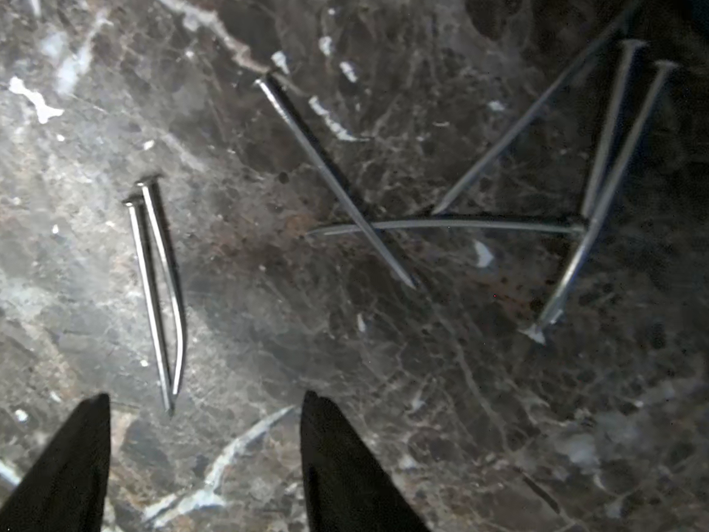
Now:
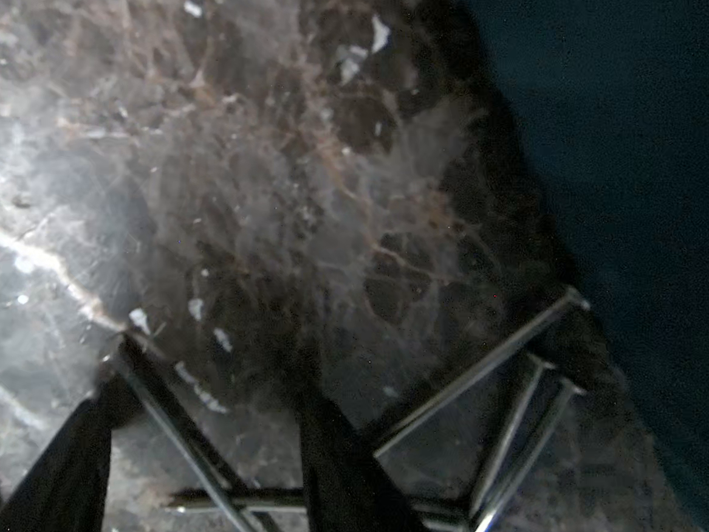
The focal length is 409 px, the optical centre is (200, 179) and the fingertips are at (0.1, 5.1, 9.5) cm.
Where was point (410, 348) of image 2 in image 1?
[510, 61]
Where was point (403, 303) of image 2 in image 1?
[500, 19]
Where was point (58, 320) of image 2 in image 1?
[216, 69]
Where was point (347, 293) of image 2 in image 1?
[451, 15]
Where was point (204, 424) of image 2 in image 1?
[335, 153]
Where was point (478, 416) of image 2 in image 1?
[580, 123]
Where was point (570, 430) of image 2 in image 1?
[671, 128]
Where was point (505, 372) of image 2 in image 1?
[600, 74]
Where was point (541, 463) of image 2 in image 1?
[644, 161]
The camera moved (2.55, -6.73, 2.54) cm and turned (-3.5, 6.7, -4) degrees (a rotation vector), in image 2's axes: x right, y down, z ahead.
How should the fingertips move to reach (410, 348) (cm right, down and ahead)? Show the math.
Match in image 1: (510, 61)
Lens distortion: small
Corrected for the turn = (510, 61) rotated by (3.5, -6.7, 4) degrees = (453, 63)
Parallax in y = 63 − 348 = -285 px
Pixels from centre = 63 − 179 = -116 px
Depth = (focal length × move down − pixels from centre × move ahead) / parallax = (409 × (-6.73) − (-116) × 2.54) / (-285) = (-2752.57 − (-294.64)) / (-285) = -2457.93 / (-285) = 8.6 cm
Right of the camera ≈ 4.4 cm
Down from the camera ≈ 3.3 cm
Offset = (right, down, depth) − fingertips = (4.4, 3.3, 8.6) − (0.1, 5.1, 9.5) = (4.3, -1.8, -0.9) cm
Between the fingers? no
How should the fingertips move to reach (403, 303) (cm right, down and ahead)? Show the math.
Match in image 1: (500, 19)
Lens distortion: small
Corrected for the turn = (500, 19) rotated by (3.5, -6.7, 4) degrees = (448, 22)
Parallax in y = 22 − 303 = -281 px
Pixels from centre = 22 − 179 = -157 px
Depth = (focal length × move down − pixels from centre × move ahead) / parallax = (409 × (-6.73) − (-157) × 2.54) / (-281) = (-2752.57 − (-398.78)) / (-281) = -2353.79 / (-281) = 8.4 cm
Right of the camera = (x − centre x) × depth / focal length = (403 − 200) × 8.4 / 409 = 4.2 cm
Down from the camera = (y − centre y) × depth / focal length = (303 − 179) × 8.4 / 409 = 2.5 cm
Offset = (right, down, depth) − fingertips = (4.2, 2.5, 8.4) − (0.1, 5.1, 9.5) = (4.1, -2.6, -1.1) cm
Between the fingers? no
